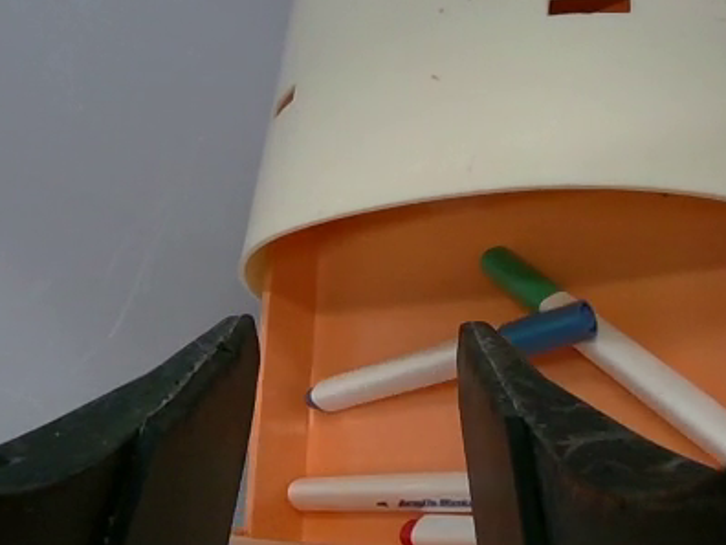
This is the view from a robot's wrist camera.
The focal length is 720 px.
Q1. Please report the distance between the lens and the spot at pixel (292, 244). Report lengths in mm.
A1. 302 mm

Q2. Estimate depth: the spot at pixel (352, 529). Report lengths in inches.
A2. 10.5 in

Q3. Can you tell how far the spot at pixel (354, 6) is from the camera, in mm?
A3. 239 mm

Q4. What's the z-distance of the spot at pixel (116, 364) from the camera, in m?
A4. 0.462 m

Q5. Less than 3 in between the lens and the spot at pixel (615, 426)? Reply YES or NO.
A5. NO

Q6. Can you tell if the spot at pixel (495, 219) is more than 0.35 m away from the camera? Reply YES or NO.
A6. NO

